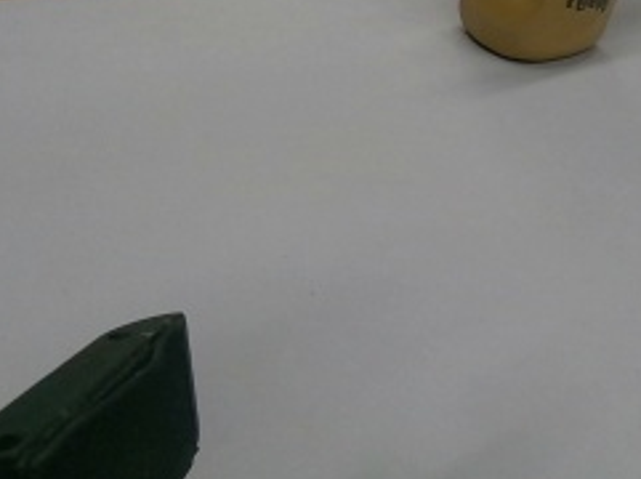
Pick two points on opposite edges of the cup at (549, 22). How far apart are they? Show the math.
Physical size: about 7.8 cm
Edges: (464, 22), (607, 22)
Size in the image = 607 - 464 = 143 px
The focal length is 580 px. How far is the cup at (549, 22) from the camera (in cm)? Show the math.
Depth = focal length * physical size / size in the image = 580 * 7.8 / 143 = 31.6 cm
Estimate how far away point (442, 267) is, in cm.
19.3
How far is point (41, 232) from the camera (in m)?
0.19
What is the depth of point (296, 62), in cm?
28.5
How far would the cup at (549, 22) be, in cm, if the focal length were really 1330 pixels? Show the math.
Depth = focal length * physical size / size in the image = 1330 * 7.8 / 143 = 72.5 cm
